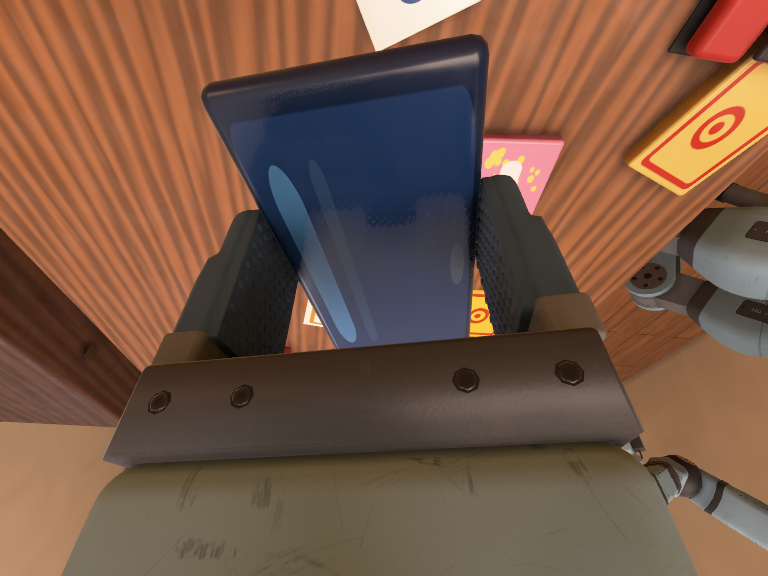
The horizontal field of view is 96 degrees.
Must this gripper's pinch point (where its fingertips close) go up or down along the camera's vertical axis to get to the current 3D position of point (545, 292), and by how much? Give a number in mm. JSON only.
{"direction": "down", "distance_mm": 21}

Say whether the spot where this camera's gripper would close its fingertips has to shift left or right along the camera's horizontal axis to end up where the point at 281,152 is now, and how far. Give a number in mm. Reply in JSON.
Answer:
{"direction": "left", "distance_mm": 26}

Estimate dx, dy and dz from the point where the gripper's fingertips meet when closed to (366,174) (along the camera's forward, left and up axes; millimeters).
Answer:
(-27, 2, 14)

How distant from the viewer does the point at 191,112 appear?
48.5cm

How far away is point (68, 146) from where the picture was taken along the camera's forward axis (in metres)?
0.53

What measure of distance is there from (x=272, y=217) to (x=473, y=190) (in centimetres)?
6.6

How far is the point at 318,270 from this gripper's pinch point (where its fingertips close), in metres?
0.03

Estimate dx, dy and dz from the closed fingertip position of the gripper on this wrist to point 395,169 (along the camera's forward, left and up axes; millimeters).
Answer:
(-28, -6, 15)

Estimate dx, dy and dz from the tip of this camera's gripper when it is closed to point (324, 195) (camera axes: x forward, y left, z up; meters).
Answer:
(-0.021, 0.016, 0.009)

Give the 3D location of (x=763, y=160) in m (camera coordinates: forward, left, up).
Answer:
(1.302, -1.441, 0.484)

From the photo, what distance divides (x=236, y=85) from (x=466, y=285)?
10.5 cm

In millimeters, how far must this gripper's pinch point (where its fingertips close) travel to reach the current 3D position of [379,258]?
9

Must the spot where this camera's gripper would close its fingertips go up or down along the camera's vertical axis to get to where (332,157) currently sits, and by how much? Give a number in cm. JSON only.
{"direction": "up", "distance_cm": 1.7}

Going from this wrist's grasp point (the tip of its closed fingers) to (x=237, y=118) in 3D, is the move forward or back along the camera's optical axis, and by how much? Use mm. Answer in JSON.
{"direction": "back", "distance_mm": 40}

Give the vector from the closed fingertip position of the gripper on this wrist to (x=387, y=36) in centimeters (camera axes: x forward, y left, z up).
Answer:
(27.8, -0.7, 27.9)

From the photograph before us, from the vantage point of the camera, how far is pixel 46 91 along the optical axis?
18.36 inches

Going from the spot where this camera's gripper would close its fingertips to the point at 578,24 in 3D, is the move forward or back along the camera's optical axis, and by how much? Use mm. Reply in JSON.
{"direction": "forward", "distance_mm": 271}

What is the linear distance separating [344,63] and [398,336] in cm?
12.3

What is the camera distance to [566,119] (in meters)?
0.49

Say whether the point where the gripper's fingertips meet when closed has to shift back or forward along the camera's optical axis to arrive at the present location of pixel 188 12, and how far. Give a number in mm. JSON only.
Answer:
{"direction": "forward", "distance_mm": 267}
